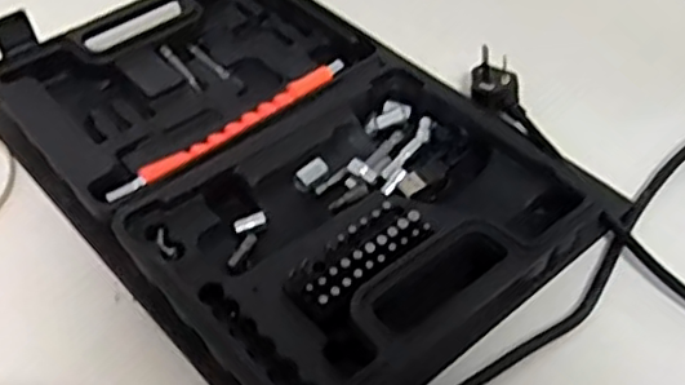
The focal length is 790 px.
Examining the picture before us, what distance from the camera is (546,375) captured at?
1.276 ft

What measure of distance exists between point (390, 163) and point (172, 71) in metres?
0.162

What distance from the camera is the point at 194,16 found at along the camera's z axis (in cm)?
55.1

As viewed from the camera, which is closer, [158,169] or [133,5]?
[158,169]

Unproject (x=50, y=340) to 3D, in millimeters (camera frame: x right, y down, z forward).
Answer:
(-150, 76, 401)

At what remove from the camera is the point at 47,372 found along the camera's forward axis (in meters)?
0.387

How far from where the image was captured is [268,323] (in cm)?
37.7

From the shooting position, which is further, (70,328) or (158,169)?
(158,169)

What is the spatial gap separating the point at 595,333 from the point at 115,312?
251 millimetres

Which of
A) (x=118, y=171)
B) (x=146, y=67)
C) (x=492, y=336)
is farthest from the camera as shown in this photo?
(x=146, y=67)

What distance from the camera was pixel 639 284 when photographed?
417mm

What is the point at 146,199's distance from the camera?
41.7 centimetres

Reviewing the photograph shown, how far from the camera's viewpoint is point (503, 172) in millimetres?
440

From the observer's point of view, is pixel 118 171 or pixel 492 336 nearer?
pixel 492 336

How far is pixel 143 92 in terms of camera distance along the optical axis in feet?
1.646

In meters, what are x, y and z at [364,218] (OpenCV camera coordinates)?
(0.011, 0.013, 0.398)

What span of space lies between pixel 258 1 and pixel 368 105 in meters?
0.145

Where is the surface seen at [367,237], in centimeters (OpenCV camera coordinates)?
(1.2, 2.3, 39.9)

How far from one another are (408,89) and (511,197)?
101 millimetres

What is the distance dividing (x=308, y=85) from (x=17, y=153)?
19.1 cm

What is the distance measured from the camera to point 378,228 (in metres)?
0.402

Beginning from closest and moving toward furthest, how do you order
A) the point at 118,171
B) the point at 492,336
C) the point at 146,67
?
the point at 492,336, the point at 118,171, the point at 146,67

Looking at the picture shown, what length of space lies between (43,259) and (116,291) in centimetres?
5.1
